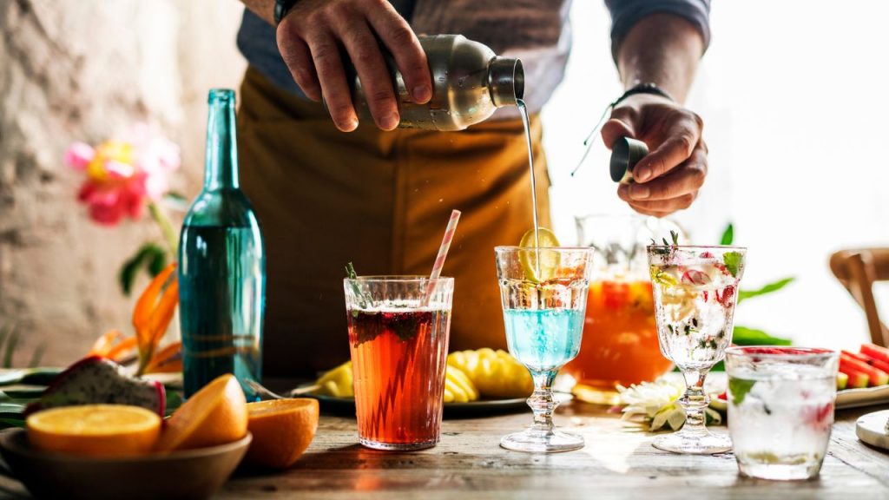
Can you tell me whether the glass pitcher or the metal cocktail shaker is closer to the camera?
metal cocktail shaker
Roughly how long would you say the glass pitcher is? Report lengths in meters. Just the number.
0.195
Report the depth value at the glass of clear drink seen at 695,328. Report lengths in meters. Just the number.
1.172
Check whether the width of the stemmed glass with blue drink seen at 543,328 is under 0.08 metres.
yes
Give me the width of the teal glass bottle, please. Report lengths in meters. Just the number.
0.081
0.04 metres wide hole, the metal cocktail shaker pass or not
no
